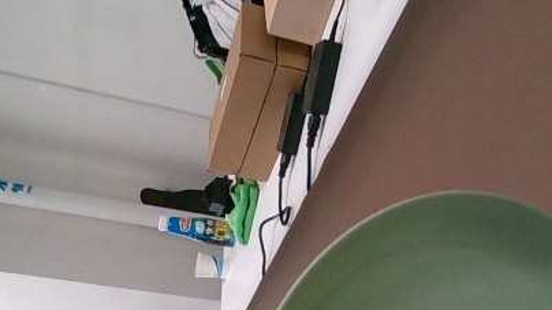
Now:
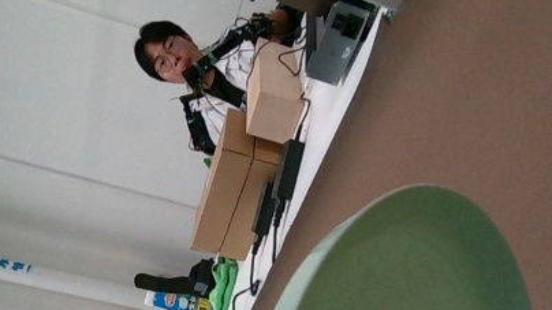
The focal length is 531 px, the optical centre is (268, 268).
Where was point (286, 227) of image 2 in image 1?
[323, 148]
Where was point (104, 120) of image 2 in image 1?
[93, 21]
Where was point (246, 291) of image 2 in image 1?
[274, 218]
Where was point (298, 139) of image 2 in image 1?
[333, 40]
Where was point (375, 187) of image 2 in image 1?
[468, 110]
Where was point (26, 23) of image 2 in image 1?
out of view
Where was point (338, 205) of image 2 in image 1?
[404, 129]
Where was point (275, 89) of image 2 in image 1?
out of view
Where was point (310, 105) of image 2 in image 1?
out of view
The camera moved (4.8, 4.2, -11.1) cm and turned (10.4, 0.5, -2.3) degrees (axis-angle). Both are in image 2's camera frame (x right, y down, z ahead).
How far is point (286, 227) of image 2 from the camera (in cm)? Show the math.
In image 1: (323, 148)
Lens distortion: small
Corrected for the turn = (323, 148) rotated by (-10.4, -0.5, 2.3) degrees = (320, 249)
Shift in x = 320 - 286 = 34 px
Pixels from centre = 320 - 268 = 52 px
Depth = (focal length * move right - pixels from centre * move ahead) / shift = (531 * 4.8 - 52 * (-11.1)) / 34 = (2548.8 - (-577.2)) / 34 = 3126 / 34 = 91.9 cm
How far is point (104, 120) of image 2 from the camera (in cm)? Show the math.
In image 1: (93, 21)
Lens distortion: small
Corrected for the turn = (93, 21) rotated by (-10.4, -0.5, 2.3) degrees = (107, 123)
Shift in x = 107 - 104 = 3 px, too small to triangulate
Depth by eye: about 275.6 cm
